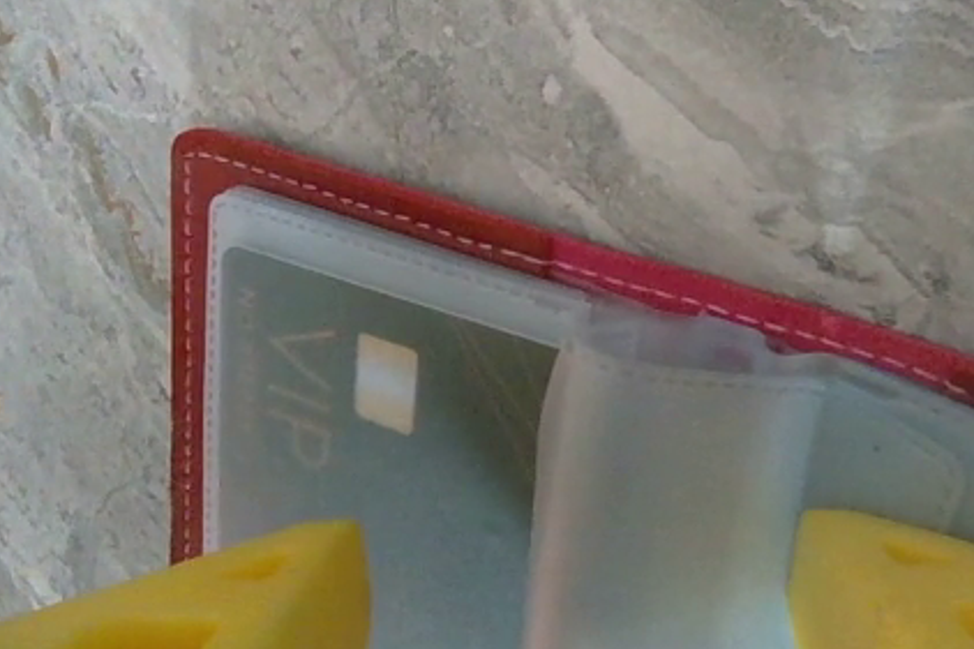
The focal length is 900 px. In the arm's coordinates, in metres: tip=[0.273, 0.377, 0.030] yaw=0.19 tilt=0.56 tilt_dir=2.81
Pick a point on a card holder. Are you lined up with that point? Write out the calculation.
Card holder: at (758, 324)
Going straight down, the gripper lands at: (590, 552)
Offset right in the picture ≈ 0.015 m
Offset up in the picture ≈ 0.024 m
Picture right, in the arm's axes = (cos(yaw), sin(yaw)) = (cos(0.19), sin(0.19)) = (0.982, 0.189)
Picture up, in the arm's axes = (-sin(yaw), cos(yaw)) = (-0.189, 0.982)
Move = offset right × picture right + offset up × picture up = 0.015 × (0.982, 0.189) + 0.024 × (-0.189, 0.982) = (0.010, 0.026) m
New position = tip + move = (0.273, 0.377) + (0.010, 0.026) = (0.283, 0.403) m
Length of the move = √(0.010² + 0.026²) = 0.028 m
Lined up (within 0.02 m)? 0.028 ≥ 0.02, so no
